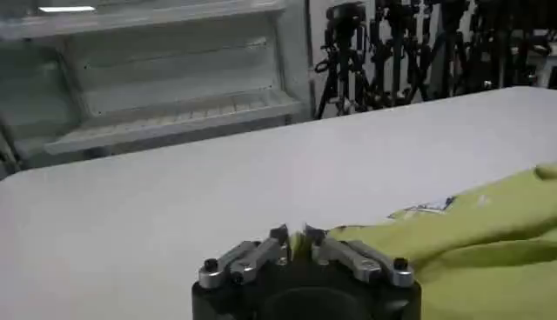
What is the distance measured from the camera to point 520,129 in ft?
1.599

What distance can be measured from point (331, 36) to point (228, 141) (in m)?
0.896

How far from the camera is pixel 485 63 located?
1.366m

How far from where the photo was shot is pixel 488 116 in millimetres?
566

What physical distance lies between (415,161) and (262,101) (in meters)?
0.829

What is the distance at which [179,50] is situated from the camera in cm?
127.0

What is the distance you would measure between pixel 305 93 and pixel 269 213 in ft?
2.477

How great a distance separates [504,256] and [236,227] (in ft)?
0.841

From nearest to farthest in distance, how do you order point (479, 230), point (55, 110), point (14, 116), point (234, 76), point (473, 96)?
point (479, 230) < point (473, 96) < point (14, 116) < point (55, 110) < point (234, 76)

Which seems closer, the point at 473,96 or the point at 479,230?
the point at 479,230

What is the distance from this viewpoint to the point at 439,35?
1335mm

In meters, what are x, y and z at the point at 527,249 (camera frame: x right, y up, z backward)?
(0.217, -0.075, -0.249)

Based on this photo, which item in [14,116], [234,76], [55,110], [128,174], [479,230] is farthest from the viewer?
[234,76]

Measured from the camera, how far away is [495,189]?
33.5 cm

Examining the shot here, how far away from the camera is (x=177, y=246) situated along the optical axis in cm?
30.6

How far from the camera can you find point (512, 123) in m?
0.516

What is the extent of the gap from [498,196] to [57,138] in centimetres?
127.0

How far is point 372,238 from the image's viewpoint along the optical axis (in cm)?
27.7

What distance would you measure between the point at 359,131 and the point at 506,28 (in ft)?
4.190

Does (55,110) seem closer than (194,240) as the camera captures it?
No

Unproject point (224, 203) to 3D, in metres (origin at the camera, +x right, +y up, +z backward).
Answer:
(-0.071, -0.052, -0.373)

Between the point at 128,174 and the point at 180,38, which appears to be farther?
the point at 180,38

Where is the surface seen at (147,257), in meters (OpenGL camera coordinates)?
(-0.136, -0.097, -0.294)
